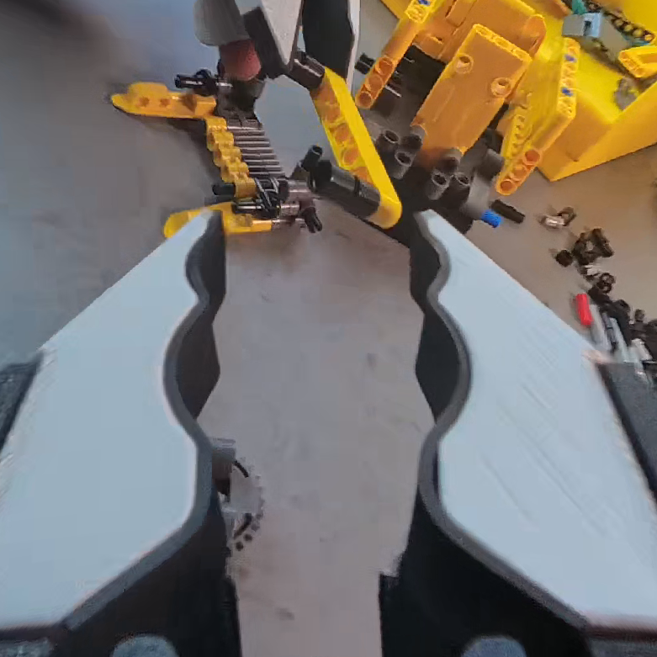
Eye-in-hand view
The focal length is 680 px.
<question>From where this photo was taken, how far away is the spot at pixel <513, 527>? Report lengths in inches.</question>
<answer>2.9</answer>
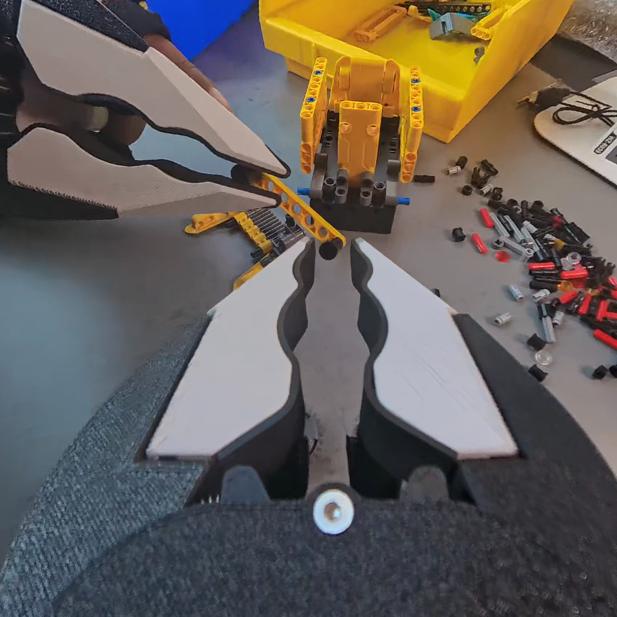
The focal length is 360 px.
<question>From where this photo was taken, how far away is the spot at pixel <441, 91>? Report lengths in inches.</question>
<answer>9.6</answer>
